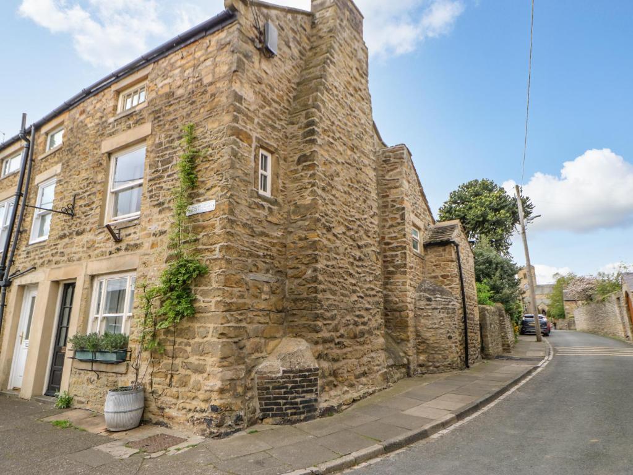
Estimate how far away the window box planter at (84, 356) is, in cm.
654.3
